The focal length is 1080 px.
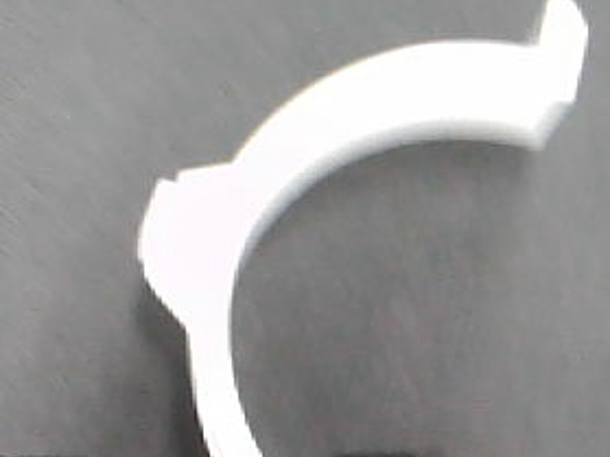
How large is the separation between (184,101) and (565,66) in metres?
0.082

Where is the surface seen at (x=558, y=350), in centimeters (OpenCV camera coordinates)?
(5.1, 2.5, 22.8)

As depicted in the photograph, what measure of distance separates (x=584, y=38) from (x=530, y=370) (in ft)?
0.256

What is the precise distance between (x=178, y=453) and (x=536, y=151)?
0.103 m

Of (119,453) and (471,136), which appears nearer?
(119,453)

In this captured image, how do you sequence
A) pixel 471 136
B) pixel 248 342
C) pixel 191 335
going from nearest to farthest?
pixel 191 335
pixel 248 342
pixel 471 136

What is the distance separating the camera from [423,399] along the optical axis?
22.1cm

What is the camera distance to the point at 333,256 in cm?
23.1

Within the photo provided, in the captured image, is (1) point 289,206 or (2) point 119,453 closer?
(2) point 119,453

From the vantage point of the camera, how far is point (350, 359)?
22.3 centimetres

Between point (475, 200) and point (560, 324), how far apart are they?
32mm

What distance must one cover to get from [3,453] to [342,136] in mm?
93

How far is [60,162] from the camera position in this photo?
0.765 ft

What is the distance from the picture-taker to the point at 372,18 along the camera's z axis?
0.254 m

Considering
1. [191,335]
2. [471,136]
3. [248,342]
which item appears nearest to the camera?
[191,335]

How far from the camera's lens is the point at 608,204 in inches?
9.52

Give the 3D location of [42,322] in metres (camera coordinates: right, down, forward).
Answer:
(-0.054, 0.019, 0.219)

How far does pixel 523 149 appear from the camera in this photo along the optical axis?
0.245 metres

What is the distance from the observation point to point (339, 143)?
22.5cm

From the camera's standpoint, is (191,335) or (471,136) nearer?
(191,335)

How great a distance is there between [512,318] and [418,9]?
76mm

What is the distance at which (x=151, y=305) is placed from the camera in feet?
0.732

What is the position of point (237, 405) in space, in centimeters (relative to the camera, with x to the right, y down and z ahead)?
(-1.2, 3.2, 19.7)
